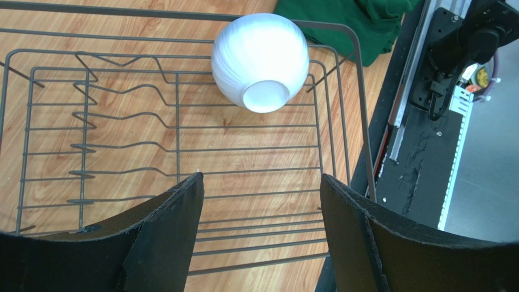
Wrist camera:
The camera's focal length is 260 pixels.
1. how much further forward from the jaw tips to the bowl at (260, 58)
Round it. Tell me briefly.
16cm in the pointing direction.
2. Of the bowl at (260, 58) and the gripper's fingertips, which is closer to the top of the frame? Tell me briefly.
The bowl at (260, 58) is nearer the top of the frame than the gripper's fingertips.
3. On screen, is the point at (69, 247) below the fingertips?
Yes.
